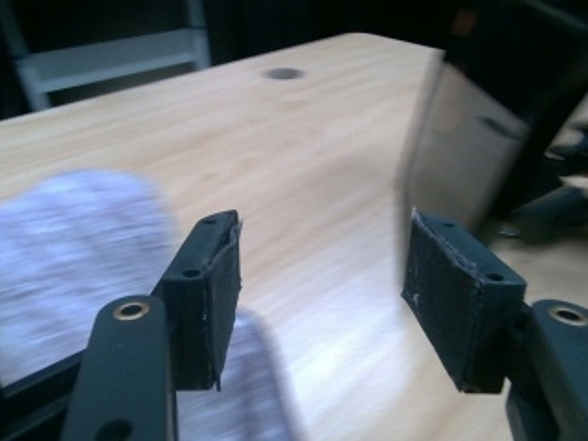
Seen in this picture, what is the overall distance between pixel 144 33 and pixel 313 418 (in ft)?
6.163

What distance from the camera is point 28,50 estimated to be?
146.4cm

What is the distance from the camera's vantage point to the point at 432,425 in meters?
0.166

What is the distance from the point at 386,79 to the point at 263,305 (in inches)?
15.24

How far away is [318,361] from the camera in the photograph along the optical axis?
0.618 feet

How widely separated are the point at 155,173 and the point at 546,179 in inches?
11.12

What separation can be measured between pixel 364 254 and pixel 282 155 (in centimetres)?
13.7

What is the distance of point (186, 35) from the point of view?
1.801 m

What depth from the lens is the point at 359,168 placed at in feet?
1.079

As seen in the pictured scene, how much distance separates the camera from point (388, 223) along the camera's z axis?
0.892 feet

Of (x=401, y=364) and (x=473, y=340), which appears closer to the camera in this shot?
(x=473, y=340)

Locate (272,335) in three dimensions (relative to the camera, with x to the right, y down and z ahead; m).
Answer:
(-0.011, 0.058, 0.200)

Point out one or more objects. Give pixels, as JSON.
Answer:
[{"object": "blurred cloth", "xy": [43, 248]}]

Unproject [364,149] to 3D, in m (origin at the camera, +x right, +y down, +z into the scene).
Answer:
(0.062, -0.063, 0.356)

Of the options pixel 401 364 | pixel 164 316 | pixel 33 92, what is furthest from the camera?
pixel 33 92

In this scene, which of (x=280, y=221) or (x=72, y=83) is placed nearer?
(x=280, y=221)

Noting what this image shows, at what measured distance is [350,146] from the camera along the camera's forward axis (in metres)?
0.360

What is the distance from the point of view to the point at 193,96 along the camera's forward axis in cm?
45.5
